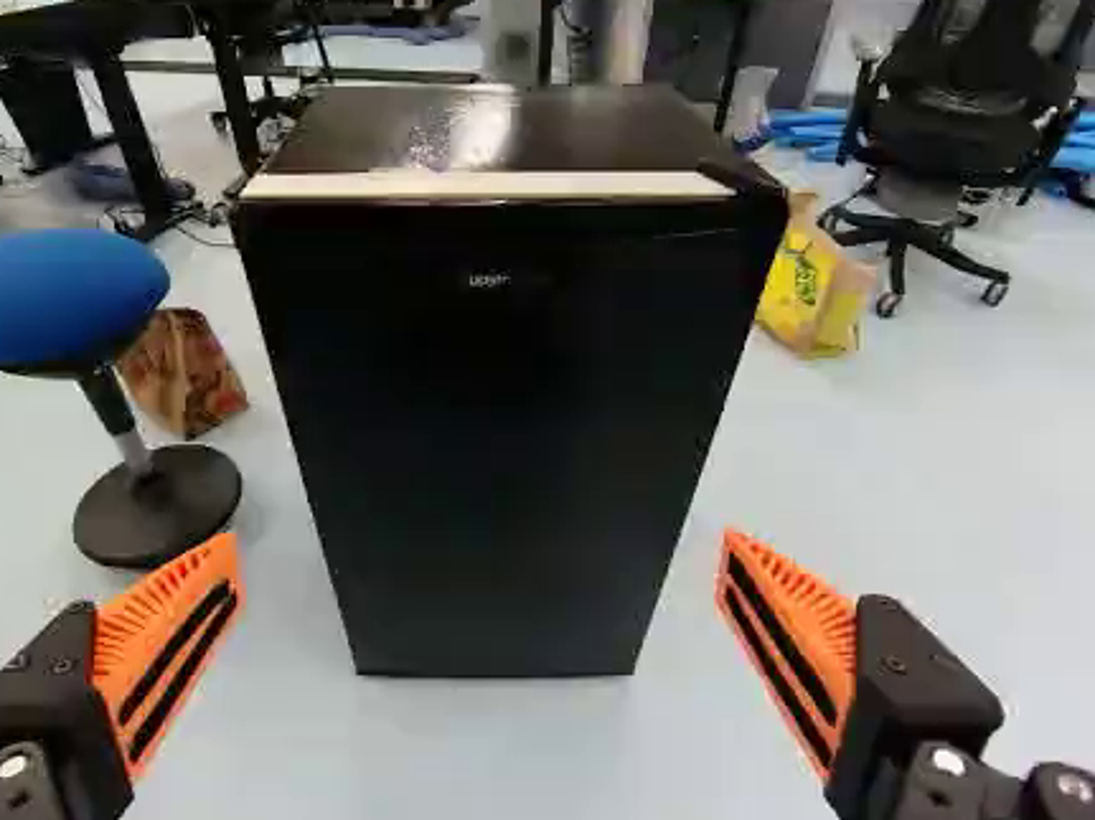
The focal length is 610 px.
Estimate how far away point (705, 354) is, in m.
0.57
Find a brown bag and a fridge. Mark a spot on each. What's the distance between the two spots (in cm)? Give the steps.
Brown bag: at (184, 376), depth ≈ 134.2 cm
Fridge: at (501, 420), depth ≈ 62.4 cm
Offset in the image plane ≈ 67.6 cm
Depth offset = 134.2 - 62.4 = 71.8 cm
Straight-line distance = √(offset in the image plane² + depth offset²) = √(67.6² + 71.8²) = 98.6 cm
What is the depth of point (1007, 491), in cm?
130.4
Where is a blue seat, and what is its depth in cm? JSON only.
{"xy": [44, 295], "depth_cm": 78.1}
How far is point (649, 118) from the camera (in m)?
0.67
